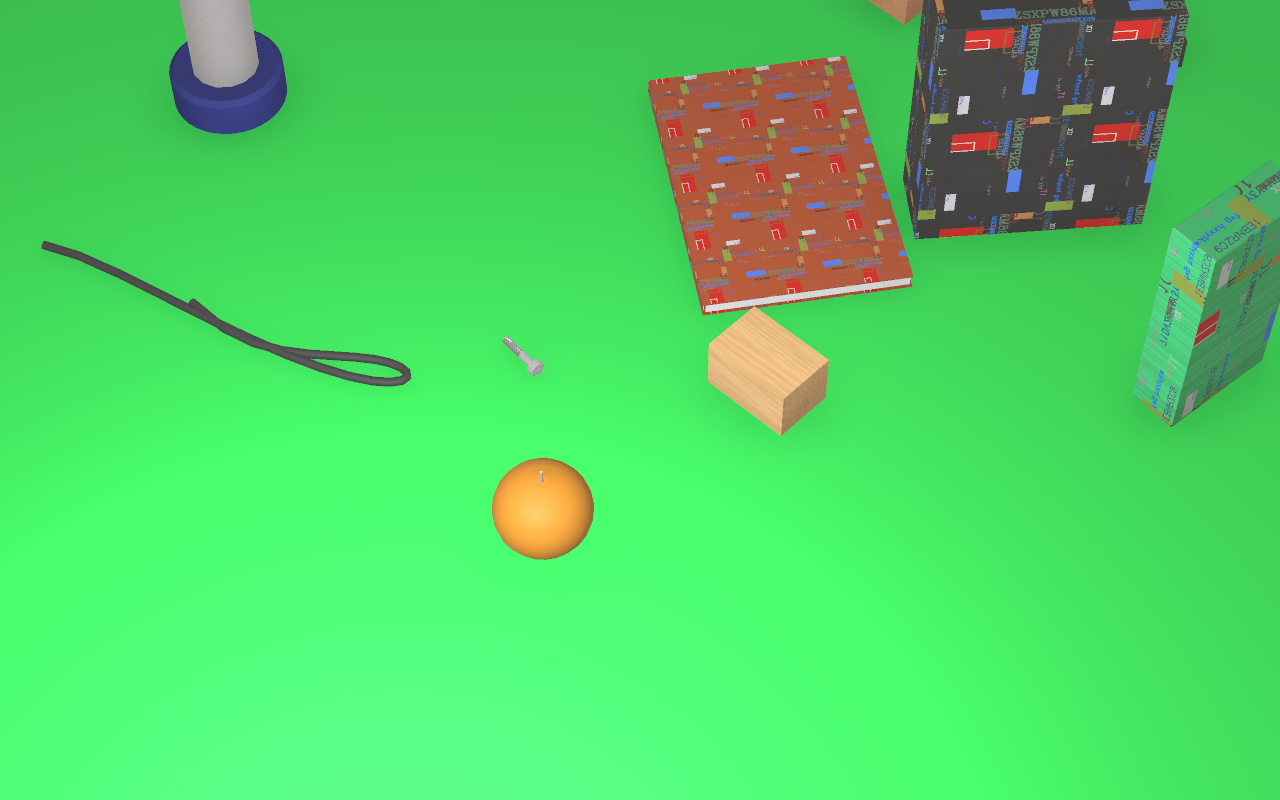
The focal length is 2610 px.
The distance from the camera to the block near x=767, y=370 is 5.7 ft.
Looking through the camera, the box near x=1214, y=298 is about 5.5 ft away.
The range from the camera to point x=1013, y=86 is 5.8 ft.
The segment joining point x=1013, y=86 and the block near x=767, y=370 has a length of 0.8 ft.
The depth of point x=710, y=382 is 5.9 ft.
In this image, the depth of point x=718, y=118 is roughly 6.3 ft.
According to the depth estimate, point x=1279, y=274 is 5.7 ft from the camera.
